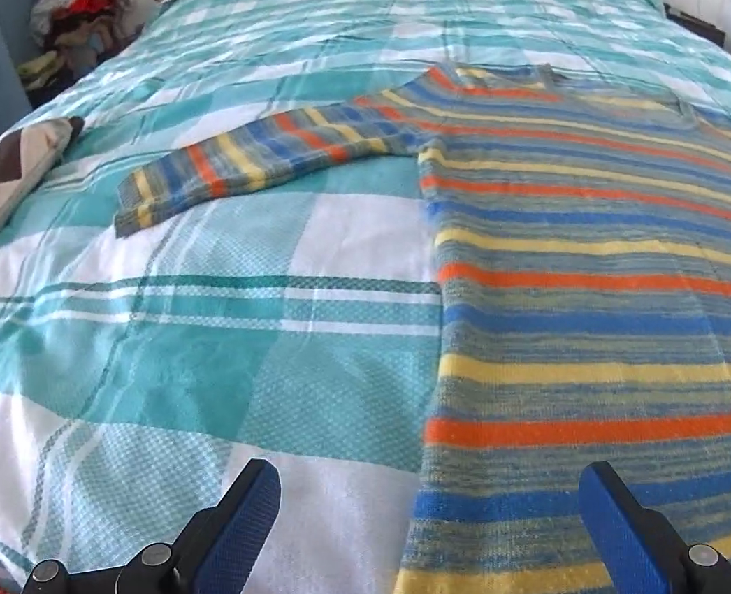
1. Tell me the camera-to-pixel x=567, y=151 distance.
27.1cm
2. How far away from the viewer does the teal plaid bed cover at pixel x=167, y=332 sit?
20.3cm
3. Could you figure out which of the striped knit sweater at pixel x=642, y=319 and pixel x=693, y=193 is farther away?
pixel x=693, y=193
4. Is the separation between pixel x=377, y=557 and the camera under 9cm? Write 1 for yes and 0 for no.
0
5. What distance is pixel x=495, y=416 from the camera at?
14.3cm
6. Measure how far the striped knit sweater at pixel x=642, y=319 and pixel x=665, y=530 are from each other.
12.6cm
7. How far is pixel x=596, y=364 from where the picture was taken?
15.3cm
